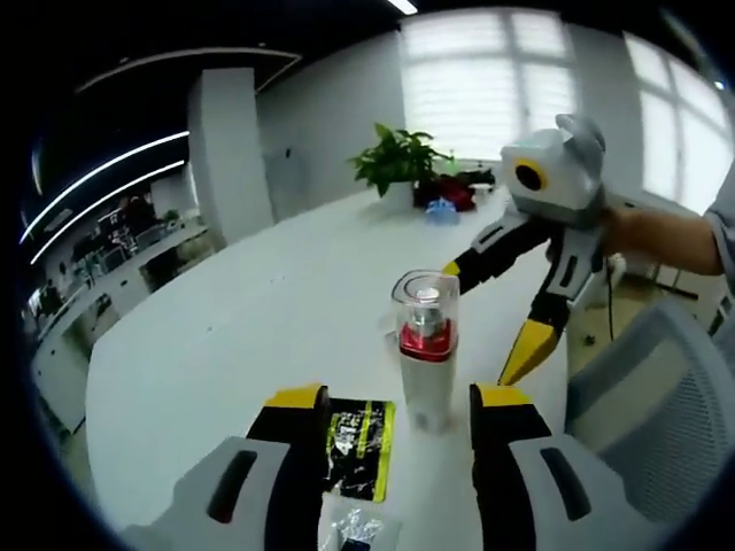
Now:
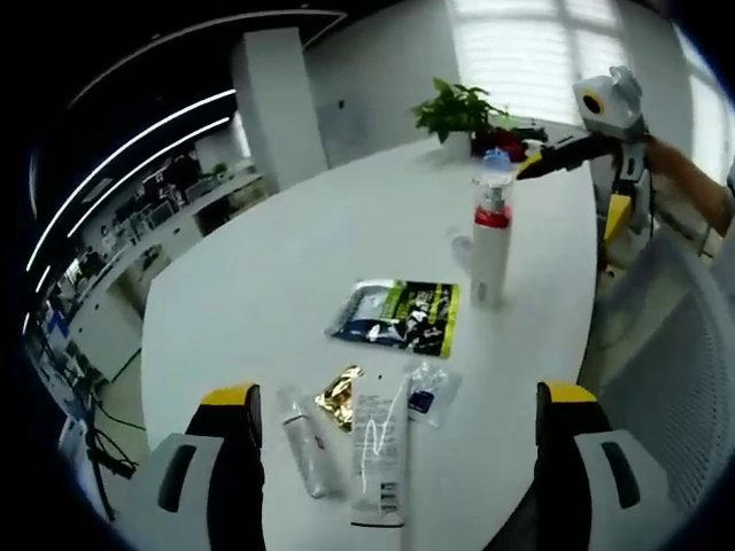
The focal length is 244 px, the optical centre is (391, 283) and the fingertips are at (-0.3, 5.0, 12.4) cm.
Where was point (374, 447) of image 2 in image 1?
out of view
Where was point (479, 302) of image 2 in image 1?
[419, 427]
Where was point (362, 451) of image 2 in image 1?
out of view
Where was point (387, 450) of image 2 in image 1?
out of view
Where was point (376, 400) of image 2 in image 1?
out of view
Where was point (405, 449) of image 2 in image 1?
out of view
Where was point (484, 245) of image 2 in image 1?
[419, 377]
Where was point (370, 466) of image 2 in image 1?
out of view
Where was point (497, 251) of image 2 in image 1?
[438, 381]
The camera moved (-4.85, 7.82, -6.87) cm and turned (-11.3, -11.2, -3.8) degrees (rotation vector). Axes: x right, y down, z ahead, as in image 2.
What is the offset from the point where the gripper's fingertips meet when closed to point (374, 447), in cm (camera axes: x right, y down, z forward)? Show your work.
Match in image 1: out of view, so can't triangulate
Estimated depth: about 17.1 cm
Right of the camera: about -1.4 cm
Down from the camera: about 13.8 cm
From the fingertips = (right, down, depth) - fingertips = (-1.4, 13.8, 17.1) - (-0.3, 5.0, 12.4) = (-1.1, 8.8, 4.7) cm
Between the fingers? no
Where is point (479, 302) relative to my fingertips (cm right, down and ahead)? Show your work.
Match in image 1: (419, 427)
Lens distortion: too large to triangulate
Estimated depth: about 29.5 cm
Right of the camera: about 11.2 cm
Down from the camera: about 2.4 cm
From the fingertips = (right, down, depth) - fingertips = (11.2, 2.4, 29.5) - (-0.3, 5.0, 12.4) = (11.5, -2.6, 17.1) cm
Between the fingers? no
